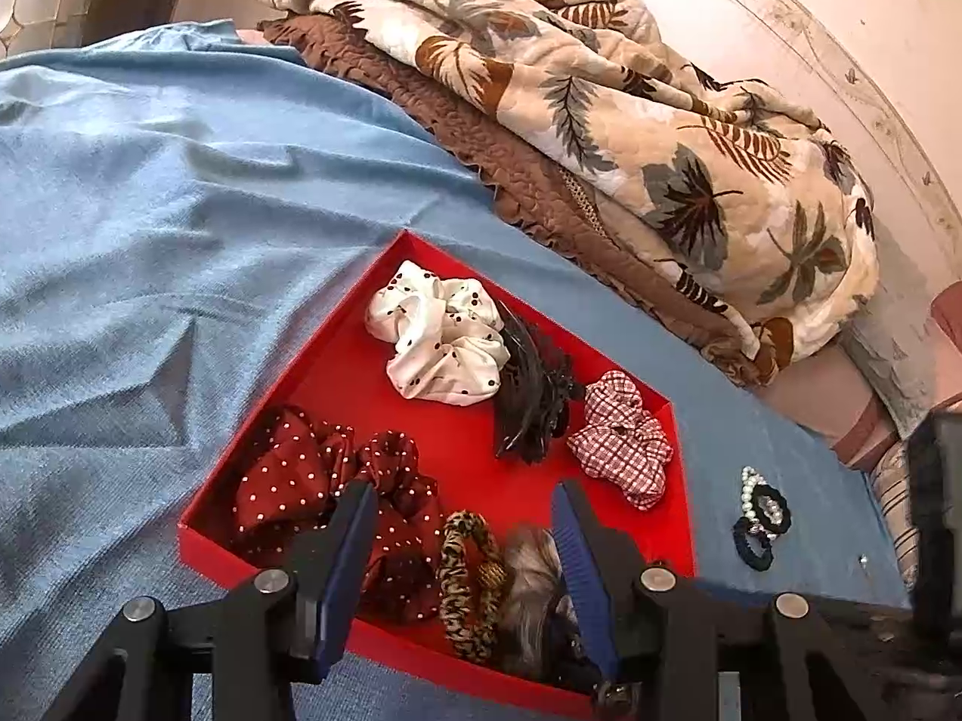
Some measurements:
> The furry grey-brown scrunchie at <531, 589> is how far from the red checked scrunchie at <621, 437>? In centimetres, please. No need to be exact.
Somewhere around 13 cm.
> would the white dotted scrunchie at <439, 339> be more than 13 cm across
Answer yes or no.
no
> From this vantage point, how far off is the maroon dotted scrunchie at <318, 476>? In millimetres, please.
It's 154 mm away.
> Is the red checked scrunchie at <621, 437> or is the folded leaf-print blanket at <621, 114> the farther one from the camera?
The folded leaf-print blanket, I'd say.
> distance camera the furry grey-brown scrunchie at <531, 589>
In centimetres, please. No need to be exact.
Approximately 17 cm.
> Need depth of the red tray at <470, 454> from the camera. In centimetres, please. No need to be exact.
Close to 24 cm.
